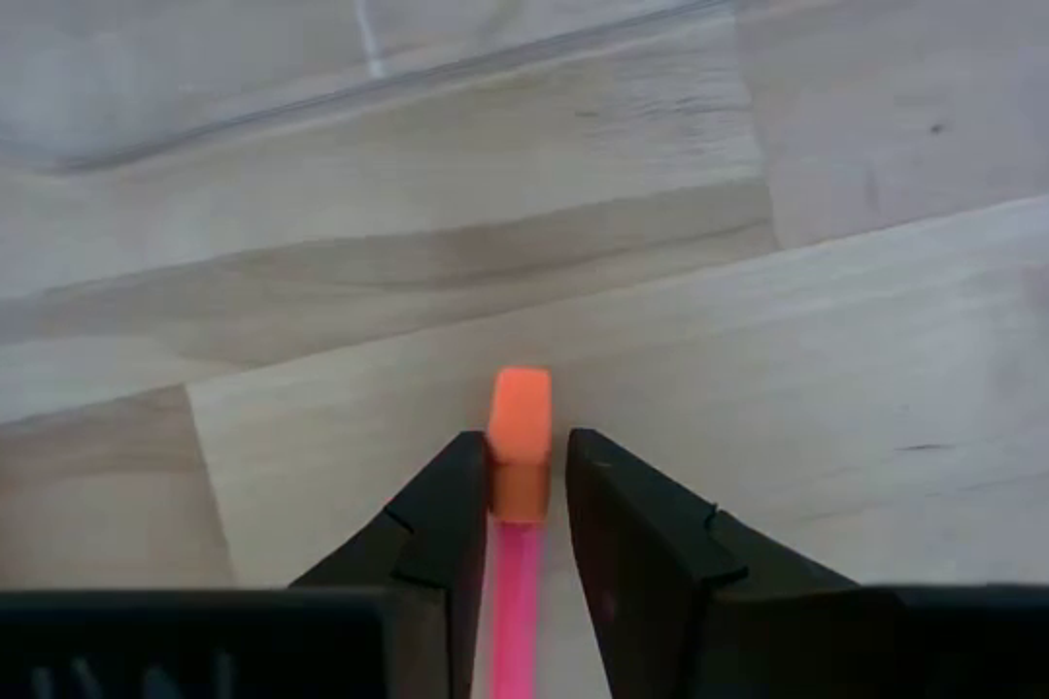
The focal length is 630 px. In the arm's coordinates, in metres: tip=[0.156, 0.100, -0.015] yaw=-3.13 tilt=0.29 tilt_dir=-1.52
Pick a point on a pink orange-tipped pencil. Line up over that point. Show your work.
Pink orange-tipped pencil: at (515, 484)
Spot straight below the gripper: (522, 465)
Gap right in the picture ~ -0.001 m
Gap up in the picture ~ -0.001 m
Picture right, in the arm's axes = (cos(yaw), sin(yaw)) = (cos(-3.13), sin(-3.13)) = (-1.000, -0.012)
Picture up, in the arm's axes = (-sin(yaw), cos(yaw)) = (0.012, -1.000)
Move = gap right * picture right + gap up * picture up = -0.001 * (-1.000, -0.012) + (-0.001) * (0.012, -1.000) = (0.001, 0.001) m
Target = tip + move = (0.156, 0.100) + (0.001, 0.001) = (0.157, 0.101) m
Distance to move = sqrt(0.001**2 + 0.001**2) = 0.001 m
Lined up to begin with (within 0.02 m)? 0.001 < 0.02, so yes
